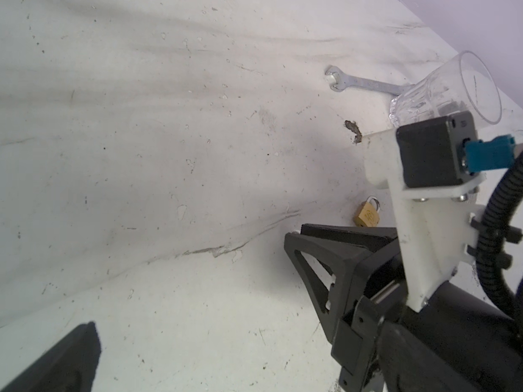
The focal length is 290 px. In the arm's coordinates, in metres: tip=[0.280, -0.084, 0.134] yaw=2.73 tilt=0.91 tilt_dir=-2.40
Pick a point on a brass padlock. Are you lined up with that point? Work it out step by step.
Brass padlock: pixel (366, 218)
Where the gripper would land if it went straight down: (158, 316)
Offset right in the picture ≈ 0.201 m
Offset up in the picture ≈ 0.080 m
Picture right, in the arm's axes = (cos(yaw), sin(yaw)) = (cos(2.73), sin(2.73)) = (-0.916, 0.400)
Picture up, in the arm's axes = (-sin(yaw), cos(yaw)) = (-0.400, -0.916)
Move = offset right * picture right + offset up * picture up = 0.201 * (-0.916, 0.400) + 0.080 * (-0.400, -0.916) = (-0.216, 0.007) m
Goal = tip + move = (0.280, -0.084) + (-0.216, 0.007) = (0.064, -0.077) m
Distance to move = sqrt((-0.216)^2 + 0.007^2) = 0.216 m
Lined up (within 0.02 m)? 0.216 >= 0.02, so no
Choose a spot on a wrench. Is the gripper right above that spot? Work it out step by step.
Wrench: pixel (338, 80)
Where the gripper would land if it went straight down: (158, 316)
Offset right in the picture ≈ 0.187 m
Offset up in the picture ≈ 0.234 m
Picture right, in the arm's axes = (cos(yaw), sin(yaw)) = (cos(2.73), sin(2.73)) = (-0.916, 0.400)
Picture up, in the arm's axes = (-sin(yaw), cos(yaw)) = (-0.400, -0.916)
Move = offset right * picture right + offset up * picture up = 0.187 * (-0.916, 0.400) + 0.234 * (-0.400, -0.916) = (-0.265, -0.140) m
Goal = tip + move = (0.280, -0.084) + (-0.265, -0.140) = (0.015, -0.224) m
Distance to move = sqrt((-0.265)^2 + (-0.140)^2) = 0.300 m
Lined up (within 0.02 m)? 0.300 >= 0.02, so no
